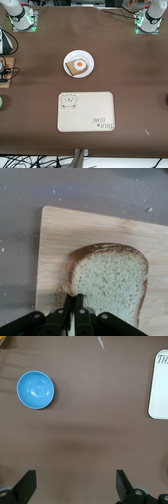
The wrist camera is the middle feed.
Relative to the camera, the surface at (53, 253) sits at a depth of 15.1 cm.
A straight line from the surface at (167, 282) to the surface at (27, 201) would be 22.0 cm long.
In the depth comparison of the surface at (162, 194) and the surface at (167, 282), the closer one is the surface at (162, 194).
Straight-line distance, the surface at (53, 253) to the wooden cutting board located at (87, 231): 4.6 cm.
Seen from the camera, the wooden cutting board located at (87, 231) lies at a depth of 15.3 cm.
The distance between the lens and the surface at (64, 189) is 14.4 cm.
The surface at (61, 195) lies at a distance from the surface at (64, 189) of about 0.8 cm.
